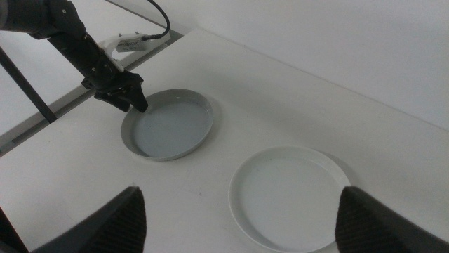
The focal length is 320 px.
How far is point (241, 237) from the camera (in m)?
0.460
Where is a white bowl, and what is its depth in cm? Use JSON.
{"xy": [291, 197], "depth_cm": 49.2}
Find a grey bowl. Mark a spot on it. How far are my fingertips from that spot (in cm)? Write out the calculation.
Where the fingertips would meet: at (239, 213), depth: about 11.9 cm
Grey bowl: at (169, 125), depth: about 62.4 cm
Forward = object depth - fingertip depth = 62.4 - 11.9 = 50.5 cm
Right of the fingertips: about -10.7 cm
Down from the fingertips: about -3.7 cm
Distance = sqrt(forward^2 + right^2 + down^2) = sqrt(50.5^2 + (-10.7)^2 + (-3.7)^2) = 51.8 cm
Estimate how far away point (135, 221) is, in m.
0.107
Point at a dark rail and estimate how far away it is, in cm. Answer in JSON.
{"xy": [28, 92], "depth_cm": 59.3}
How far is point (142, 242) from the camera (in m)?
0.116
